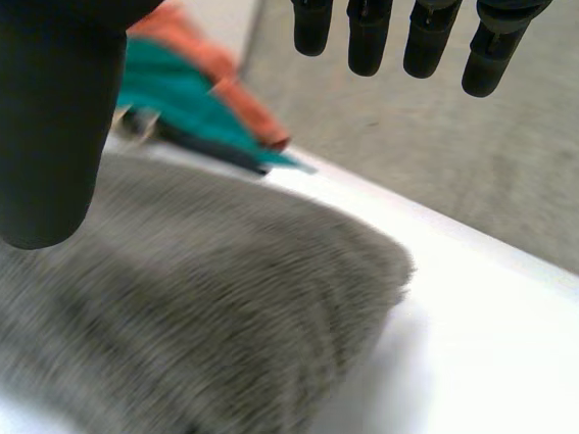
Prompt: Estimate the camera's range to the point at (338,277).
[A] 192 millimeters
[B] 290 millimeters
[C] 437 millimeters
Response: A

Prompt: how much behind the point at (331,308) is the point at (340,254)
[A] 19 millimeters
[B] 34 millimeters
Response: B

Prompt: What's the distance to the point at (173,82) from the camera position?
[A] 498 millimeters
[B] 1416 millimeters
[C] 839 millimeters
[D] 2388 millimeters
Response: A

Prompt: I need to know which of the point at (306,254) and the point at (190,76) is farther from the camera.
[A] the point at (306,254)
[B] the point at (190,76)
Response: B

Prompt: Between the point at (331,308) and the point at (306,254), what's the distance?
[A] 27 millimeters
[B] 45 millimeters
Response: A

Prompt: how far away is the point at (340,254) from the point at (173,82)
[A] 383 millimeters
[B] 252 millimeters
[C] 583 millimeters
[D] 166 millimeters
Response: A

